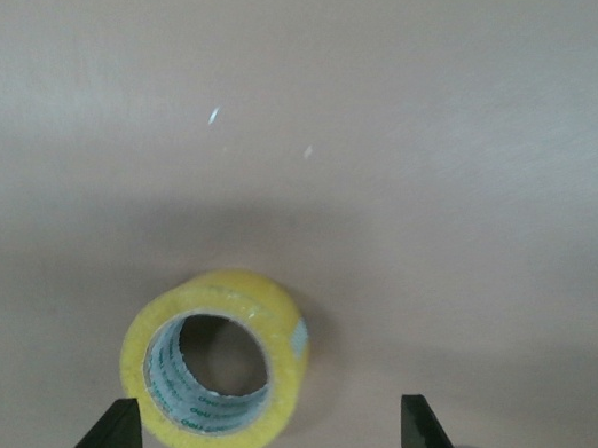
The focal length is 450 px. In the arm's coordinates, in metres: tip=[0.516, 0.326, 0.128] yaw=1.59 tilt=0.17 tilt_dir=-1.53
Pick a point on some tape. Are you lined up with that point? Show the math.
Tape: at (214, 368)
Spot straight below the gripper: (314, 312)
Gap right in the image ≈ -0.069 m
Gap up in the image ≈ -0.040 m
Image right, in the arm's axes = (cos(yaw), sin(yaw)) = (cos(1.59), sin(1.59)) = (-0.019, 1.000)
Image up, in the arm's axes = (-sin(yaw), cos(yaw)) = (-1.000, -0.019)
Move = gap right × image right + gap up × image up = -0.069 × (-0.019, 1.000) + (-0.040) × (-1.000, -0.019) = (0.041, -0.068) m
Target = tip + move = (0.516, 0.326) + (0.041, -0.068) = (0.557, 0.258) m
Length of the move = √(0.041² + (-0.068)²) = 0.079 m
Lined up (within 0.02 m)? 0.079 ≥ 0.02, so no
